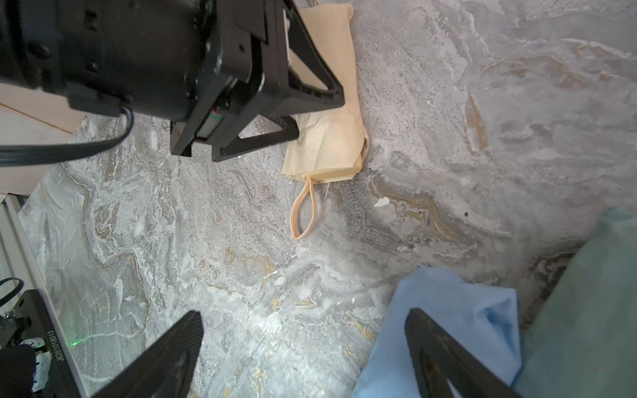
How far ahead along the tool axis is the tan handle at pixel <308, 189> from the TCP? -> ~13.2 cm
